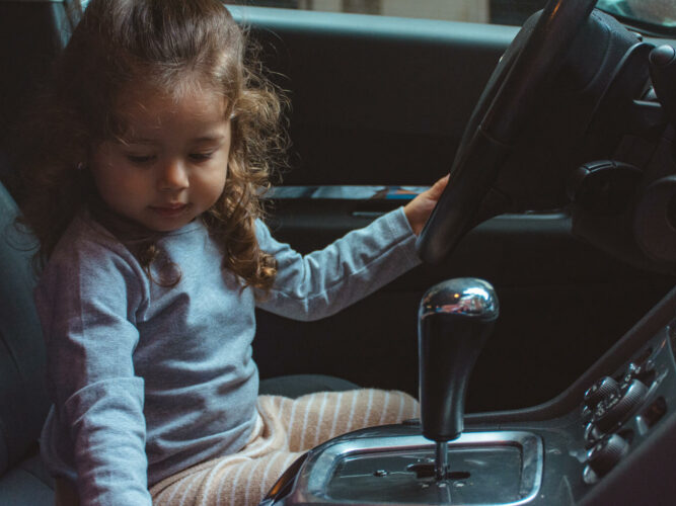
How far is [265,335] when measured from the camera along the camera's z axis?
1.53m

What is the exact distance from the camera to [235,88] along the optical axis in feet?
3.52

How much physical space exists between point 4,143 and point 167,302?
0.39 m

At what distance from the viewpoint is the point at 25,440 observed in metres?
1.15

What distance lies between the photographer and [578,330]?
1.58 meters

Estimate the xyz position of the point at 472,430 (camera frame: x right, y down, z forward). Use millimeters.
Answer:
(129, 170, 875)

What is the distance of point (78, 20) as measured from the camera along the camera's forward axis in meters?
1.22

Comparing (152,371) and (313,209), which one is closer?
(152,371)

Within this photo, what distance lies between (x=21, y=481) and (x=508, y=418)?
59 cm

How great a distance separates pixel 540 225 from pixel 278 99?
0.50m

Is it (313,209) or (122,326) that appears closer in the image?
(122,326)

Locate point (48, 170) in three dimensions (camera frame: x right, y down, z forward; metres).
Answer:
(-0.33, -0.10, 1.07)

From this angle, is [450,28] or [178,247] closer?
[178,247]

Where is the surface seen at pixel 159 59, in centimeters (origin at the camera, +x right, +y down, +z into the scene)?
(-19, -21, 101)

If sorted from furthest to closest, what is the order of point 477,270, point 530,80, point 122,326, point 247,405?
1. point 477,270
2. point 247,405
3. point 122,326
4. point 530,80

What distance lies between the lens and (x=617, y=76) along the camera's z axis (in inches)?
34.9

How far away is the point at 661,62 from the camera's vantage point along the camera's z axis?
79 cm

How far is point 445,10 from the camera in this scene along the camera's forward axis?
1639 millimetres

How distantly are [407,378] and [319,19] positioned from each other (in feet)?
2.09

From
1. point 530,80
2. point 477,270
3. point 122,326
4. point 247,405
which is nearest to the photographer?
point 530,80

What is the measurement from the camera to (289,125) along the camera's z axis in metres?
1.54

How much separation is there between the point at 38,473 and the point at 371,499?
56 cm

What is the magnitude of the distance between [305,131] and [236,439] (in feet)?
2.03
